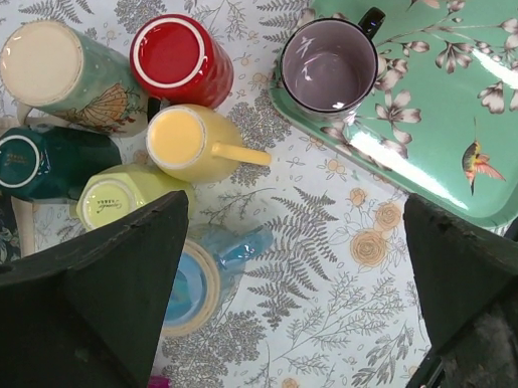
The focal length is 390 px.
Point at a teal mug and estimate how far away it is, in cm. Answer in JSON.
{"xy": [42, 162], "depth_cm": 34.3}
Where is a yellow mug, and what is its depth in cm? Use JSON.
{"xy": [121, 189], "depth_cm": 33.7}
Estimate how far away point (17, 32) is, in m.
0.325
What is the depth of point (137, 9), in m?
0.468
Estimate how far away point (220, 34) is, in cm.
46.0
